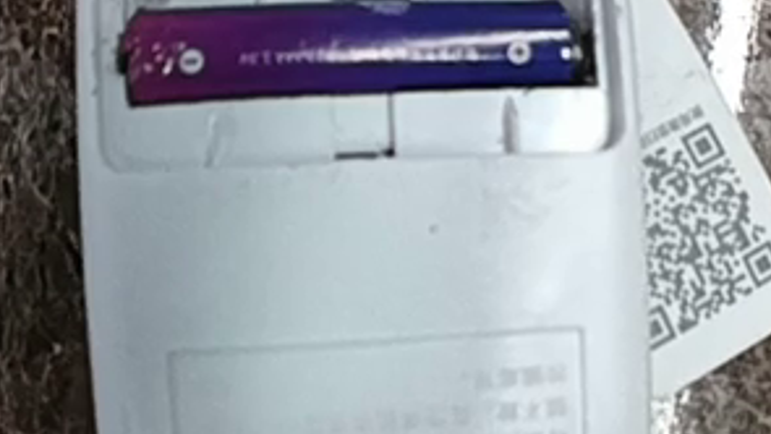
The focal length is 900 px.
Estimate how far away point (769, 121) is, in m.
0.146
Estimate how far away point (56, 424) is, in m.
0.147
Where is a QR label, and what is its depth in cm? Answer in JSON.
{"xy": [712, 257], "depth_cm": 12.4}
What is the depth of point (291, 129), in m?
0.081
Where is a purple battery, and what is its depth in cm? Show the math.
Location: (354, 48)
Edge pixels: (121, 59), (580, 39)
Span in pixels = √((580 - 121)² + (59 - 39)²) = 459 px
Real span ≈ 4.4 cm
Distance = focal length · real span / span in pixels = 900 · 4.4 / 459 = 8.6 cm
